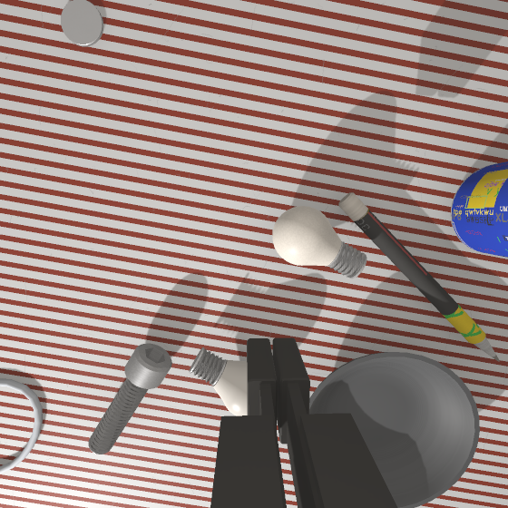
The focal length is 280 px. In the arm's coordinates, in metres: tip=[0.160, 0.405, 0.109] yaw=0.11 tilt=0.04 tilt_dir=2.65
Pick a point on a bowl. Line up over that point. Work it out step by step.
Bowl: pixel (406, 420)
Going straight down, the gripper lands at: (265, 313)
Error right in the image ≈ 0.095 m
Error up in the image ≈ -0.075 m
Image right, in the arm's axes = (cos(yaw), sin(yaw)) = (cos(0.11), sin(0.11)) = (0.994, 0.110)
Image up, in the arm's axes = (-sin(yaw), cos(yaw)) = (-0.110, 0.994)
Move = error right × image right + error up × image up = 0.095 × (0.994, 0.110) + (-0.075) × (-0.110, 0.994) = (0.103, -0.064) m
Goal = tip + move = (0.160, 0.405) + (0.103, -0.064) = (0.263, 0.341) m
Distance to move = √(0.103² + (-0.064)²) = 0.121 m
Lined up to begin with (within 0.02 m)? 0.121 ≥ 0.02, so no
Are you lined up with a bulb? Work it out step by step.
Bulb: pixel (224, 379)
Going straight down, the gripper lands at: (265, 313)
Error right in the image ≈ -0.025 m
Error up in the image ≈ -0.030 m
Image right, in the arm's axes = (cos(yaw), sin(yaw)) = (cos(0.11), sin(0.11)) = (0.994, 0.110)
Image up, in the arm's axes = (-sin(yaw), cos(yaw)) = (-0.110, 0.994)
Move = error right × image right + error up × image up = -0.025 × (0.994, 0.110) + (-0.030) × (-0.110, 0.994) = (-0.022, -0.033) m
Goal = tip + move = (0.160, 0.405) + (-0.022, -0.033) = (0.138, 0.372) m
Distance to move = √((-0.022)² + (-0.033)²) = 0.040 m
Lined up (within 0.02 m)? 0.040 ≥ 0.02, so no
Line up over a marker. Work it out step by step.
Marker: pixel (415, 272)
Going straight down, the gripper lands at: (265, 313)
Error right in the image ≈ 0.089 m
Error up in the image ≈ 0.029 m
Image right, in the arm's axes = (cos(yaw), sin(yaw)) = (cos(0.11), sin(0.11)) = (0.994, 0.110)
Image up, in the arm's axes = (-sin(yaw), cos(yaw)) = (-0.110, 0.994)
Move = error right × image right + error up × image up = 0.089 × (0.994, 0.110) + 0.029 × (-0.110, 0.994) = (0.085, 0.039) m
Goal = tip + move = (0.160, 0.405) + (0.085, 0.039) = (0.245, 0.444) m
Distance to move = √(0.085² + 0.039²) = 0.094 m
Lined up to begin with (within 0.02 m)? 0.094 ≥ 0.02, so no
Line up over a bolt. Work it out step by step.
Bolt: pixel (131, 394)
Going straight down, the gripper lands at: (265, 313)
Error right in the image ≈ -0.083 m
Error up in the image ≈ -0.043 m
Image right, in the arm's axes = (cos(yaw), sin(yaw)) = (cos(0.11), sin(0.11)) = (0.994, 0.110)
Image up, in the arm's axes = (-sin(yaw), cos(yaw)) = (-0.110, 0.994)
Move = error right × image right + error up × image up = -0.083 × (0.994, 0.110) + (-0.043) × (-0.110, 0.994) = (-0.078, -0.052) m
Goal = tip + move = (0.160, 0.405) + (-0.078, -0.052) = (0.082, 0.353) m
Distance to move = √((-0.078)² + (-0.052)²) = 0.094 m
Lined up to begin with (within 0.02 m)? 0.094 ≥ 0.02, so no
